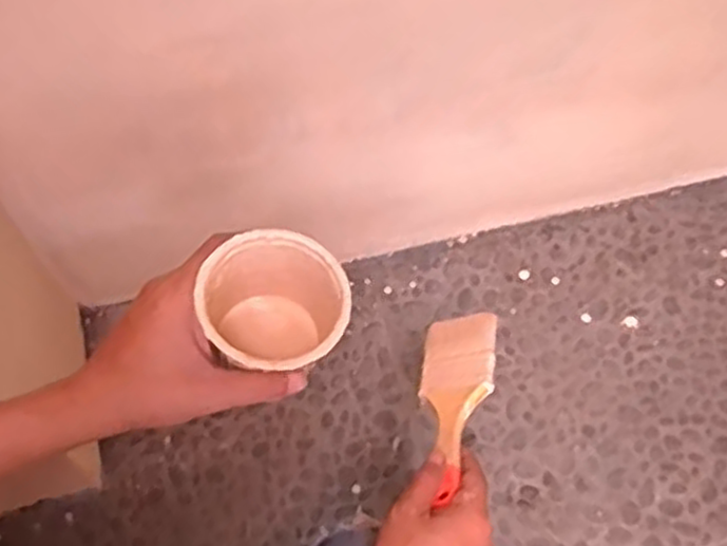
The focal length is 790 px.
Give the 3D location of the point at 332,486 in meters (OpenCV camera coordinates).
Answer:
(-0.033, 0.228, 0.836)

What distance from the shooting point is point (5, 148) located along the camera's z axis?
62.7 centimetres

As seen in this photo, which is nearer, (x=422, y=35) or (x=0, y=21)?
(x=0, y=21)

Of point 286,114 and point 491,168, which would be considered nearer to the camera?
point 286,114

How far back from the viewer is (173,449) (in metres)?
0.848

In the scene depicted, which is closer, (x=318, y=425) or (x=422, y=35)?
(x=422, y=35)

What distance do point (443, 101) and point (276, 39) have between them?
17.1 centimetres

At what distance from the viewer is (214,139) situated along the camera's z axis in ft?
2.274

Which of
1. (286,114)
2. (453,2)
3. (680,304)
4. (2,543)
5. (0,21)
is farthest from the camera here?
(680,304)

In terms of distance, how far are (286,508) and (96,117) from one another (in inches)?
17.22

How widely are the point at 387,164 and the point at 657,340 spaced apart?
0.384m

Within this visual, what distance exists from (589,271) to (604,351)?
3.88 inches

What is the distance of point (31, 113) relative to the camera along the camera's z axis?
1.969 ft

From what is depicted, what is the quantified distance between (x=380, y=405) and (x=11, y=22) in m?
0.529

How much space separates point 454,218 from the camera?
917mm

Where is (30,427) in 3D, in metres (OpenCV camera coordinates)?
(-0.190, 0.088, 0.444)

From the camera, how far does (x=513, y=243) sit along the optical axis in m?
0.958

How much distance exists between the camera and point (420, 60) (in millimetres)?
664

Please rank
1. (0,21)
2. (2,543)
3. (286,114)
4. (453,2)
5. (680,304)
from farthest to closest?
(680,304) > (2,543) > (286,114) > (453,2) > (0,21)

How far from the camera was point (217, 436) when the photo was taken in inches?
33.69

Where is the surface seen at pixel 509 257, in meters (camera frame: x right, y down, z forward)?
(0.174, -0.019, 0.951)

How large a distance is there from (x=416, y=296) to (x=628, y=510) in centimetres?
32.7

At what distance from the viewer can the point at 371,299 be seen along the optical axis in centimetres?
92.3
